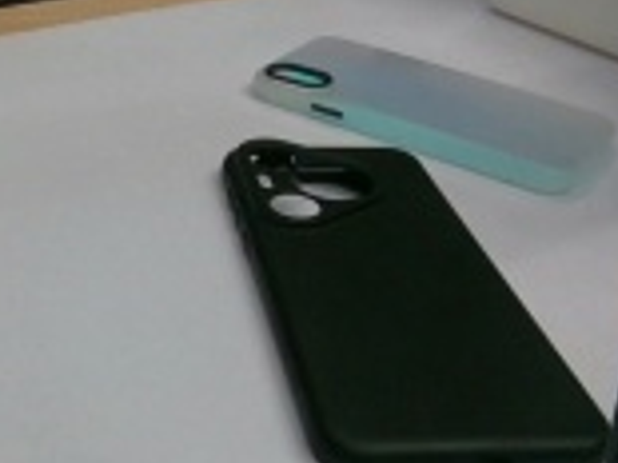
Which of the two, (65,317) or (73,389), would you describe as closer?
(73,389)

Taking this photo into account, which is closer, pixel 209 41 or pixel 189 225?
pixel 189 225

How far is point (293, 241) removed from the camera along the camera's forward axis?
29.0cm

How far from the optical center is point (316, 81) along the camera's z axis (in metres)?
0.41

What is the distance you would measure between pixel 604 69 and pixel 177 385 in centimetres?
33.8

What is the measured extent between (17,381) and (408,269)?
127 mm

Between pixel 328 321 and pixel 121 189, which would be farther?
pixel 121 189

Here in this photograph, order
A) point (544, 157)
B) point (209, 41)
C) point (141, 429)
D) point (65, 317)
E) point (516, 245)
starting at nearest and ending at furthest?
point (141, 429) < point (65, 317) < point (516, 245) < point (544, 157) < point (209, 41)

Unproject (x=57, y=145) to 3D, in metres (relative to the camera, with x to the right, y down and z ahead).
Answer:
(-0.103, -0.036, 0.346)

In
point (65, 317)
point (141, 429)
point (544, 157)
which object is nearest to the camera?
point (141, 429)

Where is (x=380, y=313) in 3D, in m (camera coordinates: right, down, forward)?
(0.019, 0.024, 0.264)

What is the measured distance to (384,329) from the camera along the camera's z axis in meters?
0.26

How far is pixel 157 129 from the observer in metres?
0.37

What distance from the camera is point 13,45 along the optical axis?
1.423ft

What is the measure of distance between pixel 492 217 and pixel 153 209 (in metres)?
0.13

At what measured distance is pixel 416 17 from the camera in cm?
53.3

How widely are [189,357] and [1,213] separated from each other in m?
0.10

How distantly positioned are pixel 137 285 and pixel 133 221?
0.04 metres

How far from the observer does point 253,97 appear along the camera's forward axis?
1.352 ft

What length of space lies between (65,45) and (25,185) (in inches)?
5.89

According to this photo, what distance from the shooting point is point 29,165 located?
328 mm

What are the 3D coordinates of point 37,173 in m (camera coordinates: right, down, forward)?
(-0.105, -0.023, 0.325)

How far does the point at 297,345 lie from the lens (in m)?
0.25
